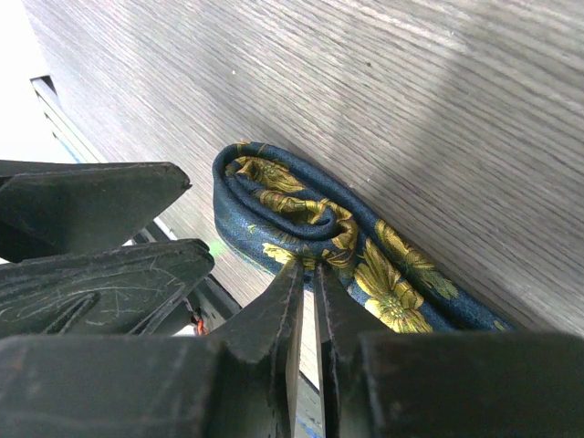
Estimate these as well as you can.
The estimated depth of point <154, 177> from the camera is 6.4in.
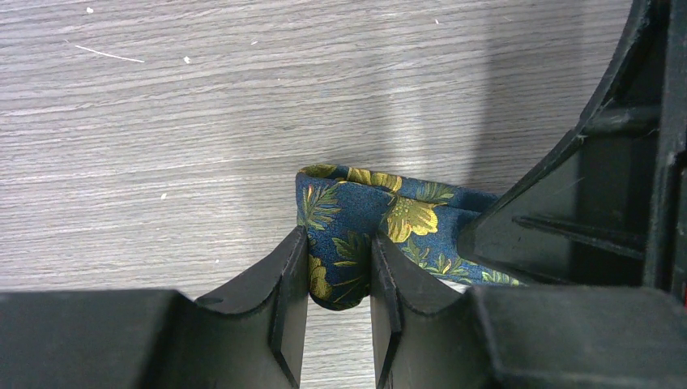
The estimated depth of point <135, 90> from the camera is 7.2in.
